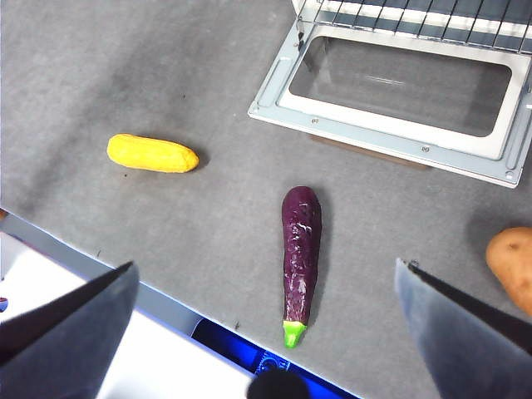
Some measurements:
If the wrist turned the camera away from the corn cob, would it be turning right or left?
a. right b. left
a.
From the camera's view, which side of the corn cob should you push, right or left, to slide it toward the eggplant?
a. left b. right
a.
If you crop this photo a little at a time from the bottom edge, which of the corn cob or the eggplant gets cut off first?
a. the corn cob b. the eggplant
b.
